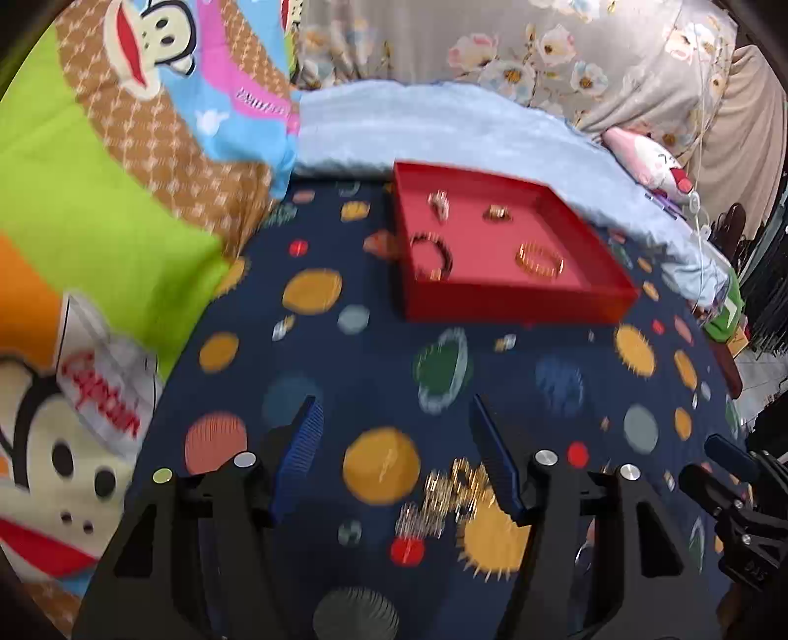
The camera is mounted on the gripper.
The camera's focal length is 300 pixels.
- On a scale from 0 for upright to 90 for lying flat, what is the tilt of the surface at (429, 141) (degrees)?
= 86
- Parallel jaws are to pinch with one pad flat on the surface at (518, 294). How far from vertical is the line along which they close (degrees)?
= 89
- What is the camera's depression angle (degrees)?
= 49
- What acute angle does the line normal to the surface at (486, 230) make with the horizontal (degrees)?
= 89
